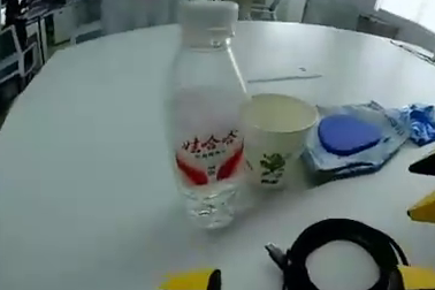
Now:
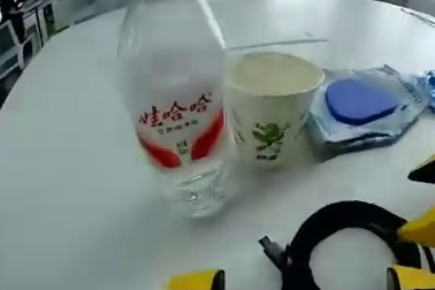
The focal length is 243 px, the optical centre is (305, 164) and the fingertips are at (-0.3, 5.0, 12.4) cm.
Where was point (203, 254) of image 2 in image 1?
[214, 258]
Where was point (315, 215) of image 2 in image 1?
[310, 228]
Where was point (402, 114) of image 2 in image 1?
[384, 146]
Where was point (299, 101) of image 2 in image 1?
[298, 136]
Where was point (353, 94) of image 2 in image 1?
[342, 129]
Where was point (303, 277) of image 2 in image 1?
[301, 276]
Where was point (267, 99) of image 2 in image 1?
[273, 134]
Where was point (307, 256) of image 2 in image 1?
[304, 260]
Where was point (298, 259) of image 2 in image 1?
[296, 261]
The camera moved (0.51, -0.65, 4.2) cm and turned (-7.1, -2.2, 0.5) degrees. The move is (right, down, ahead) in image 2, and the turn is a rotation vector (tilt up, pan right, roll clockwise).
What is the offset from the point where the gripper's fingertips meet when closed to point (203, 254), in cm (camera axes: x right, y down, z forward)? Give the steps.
Same point in image 1: (214, 258)
Lens distortion: large, but it mostly cancels out here
With the camera's turn undone = (214, 258) rotated by (7.1, 2.2, -0.5) degrees = (228, 225)
Parallax in y = 225 - 254 = -29 px
Pixels from centre = 225 - 164 = 61 px
Depth = (focal length × move down - pixels from centre × move ahead) / parallax = (243 × (-0.65) - 61 × 4.2) / (-29) = (-157.95 - 256.2) / (-29) = -414.15 / (-29) = 14.3 cm
Right of the camera ≈ -6.8 cm
Down from the camera ≈ 6.0 cm
Offset = (right, down, depth) - fingertips = (-6.8, 6.0, 14.3) - (-0.3, 5.0, 12.4) = (-6.5, 1.0, 1.9) cm
Would closing now pinch that exact spot? no
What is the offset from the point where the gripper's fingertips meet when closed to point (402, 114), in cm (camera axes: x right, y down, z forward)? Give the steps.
Same point in image 1: (384, 146)
Lens distortion: small
With the camera's turn undone = (384, 146) rotated by (7.1, 2.2, -0.5) degrees = (396, 114)
Parallax in x = 396 - 402 = -6 px, too small to triangulate
Depth by eye ≈ 29.3 cm
Right of the camera ≈ 12.5 cm
Down from the camera ≈ -6.5 cm
Offset = (right, down, depth) - fingertips = (12.5, -6.5, 29.3) - (-0.3, 5.0, 12.4) = (12.8, -11.5, 16.9) cm
Would closing now pinch that exact spot? no
